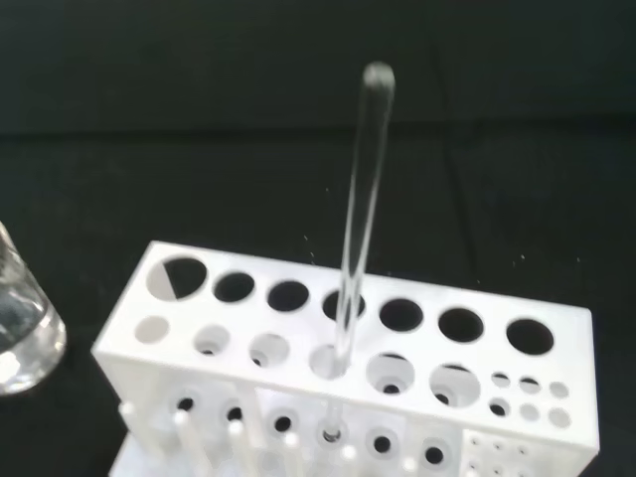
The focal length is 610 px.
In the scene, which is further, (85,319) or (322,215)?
(322,215)

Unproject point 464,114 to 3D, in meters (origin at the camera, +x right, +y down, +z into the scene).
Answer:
(0.125, -0.109, 0.531)

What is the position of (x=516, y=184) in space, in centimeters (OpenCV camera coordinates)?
(15.1, -4.3, 47.3)

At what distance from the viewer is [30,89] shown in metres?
0.578

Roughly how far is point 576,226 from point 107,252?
1.112 feet

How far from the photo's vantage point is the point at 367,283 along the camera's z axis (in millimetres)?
305

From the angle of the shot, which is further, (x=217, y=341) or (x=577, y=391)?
(x=217, y=341)

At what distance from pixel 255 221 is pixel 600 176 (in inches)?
10.60

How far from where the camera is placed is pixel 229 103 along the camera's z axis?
55.3cm

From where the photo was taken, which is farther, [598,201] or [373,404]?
[598,201]

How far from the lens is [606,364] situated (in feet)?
1.212

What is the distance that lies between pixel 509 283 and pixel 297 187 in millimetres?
176

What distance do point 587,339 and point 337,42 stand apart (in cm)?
42.8

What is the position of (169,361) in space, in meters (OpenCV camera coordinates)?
(-0.069, 0.056, 0.278)

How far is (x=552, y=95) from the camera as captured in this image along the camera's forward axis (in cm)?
54.5

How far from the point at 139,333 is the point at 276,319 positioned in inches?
2.58

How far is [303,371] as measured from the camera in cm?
27.2

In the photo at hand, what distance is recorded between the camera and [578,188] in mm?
468

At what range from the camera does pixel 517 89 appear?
21.74 inches

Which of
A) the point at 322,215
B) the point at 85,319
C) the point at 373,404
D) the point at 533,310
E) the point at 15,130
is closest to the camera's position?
the point at 373,404

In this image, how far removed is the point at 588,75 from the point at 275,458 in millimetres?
449

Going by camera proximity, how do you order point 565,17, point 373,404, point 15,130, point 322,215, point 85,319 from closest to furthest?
point 373,404
point 85,319
point 322,215
point 15,130
point 565,17

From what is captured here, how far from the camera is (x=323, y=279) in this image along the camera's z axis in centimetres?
30.9
